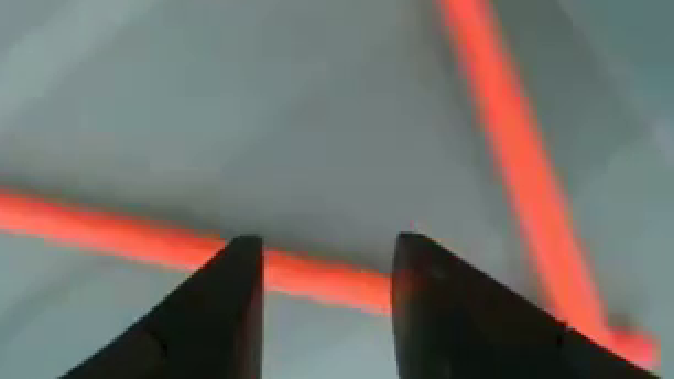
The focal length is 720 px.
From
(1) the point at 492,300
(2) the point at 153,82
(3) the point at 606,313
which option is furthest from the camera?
(3) the point at 606,313

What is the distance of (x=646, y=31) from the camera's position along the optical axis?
0.147 meters

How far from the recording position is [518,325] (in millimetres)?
77

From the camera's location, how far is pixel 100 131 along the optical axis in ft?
0.475

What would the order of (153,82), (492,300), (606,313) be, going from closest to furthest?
(492,300) < (153,82) < (606,313)

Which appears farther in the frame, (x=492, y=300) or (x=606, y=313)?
(x=606, y=313)

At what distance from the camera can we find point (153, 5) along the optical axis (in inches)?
5.39

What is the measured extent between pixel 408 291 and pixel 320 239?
65mm

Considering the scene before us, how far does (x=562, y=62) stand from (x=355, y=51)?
0.042 meters

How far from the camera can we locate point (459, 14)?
141mm

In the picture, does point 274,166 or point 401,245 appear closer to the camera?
point 401,245

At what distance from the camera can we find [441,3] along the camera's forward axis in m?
0.142

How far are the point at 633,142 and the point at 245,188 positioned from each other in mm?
82

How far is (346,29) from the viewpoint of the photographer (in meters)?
0.142

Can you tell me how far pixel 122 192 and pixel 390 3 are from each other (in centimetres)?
6.9

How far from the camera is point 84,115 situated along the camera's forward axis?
143 mm

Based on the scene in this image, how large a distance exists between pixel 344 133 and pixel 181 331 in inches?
3.28

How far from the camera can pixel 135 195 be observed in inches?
5.92

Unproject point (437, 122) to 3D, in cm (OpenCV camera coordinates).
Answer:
(2.0, -1.4, 15.0)

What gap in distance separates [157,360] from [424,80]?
96 millimetres

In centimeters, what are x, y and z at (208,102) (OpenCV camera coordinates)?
(-2.7, -1.8, 14.5)

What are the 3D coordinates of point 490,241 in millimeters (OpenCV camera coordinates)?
(33, 11, 160)
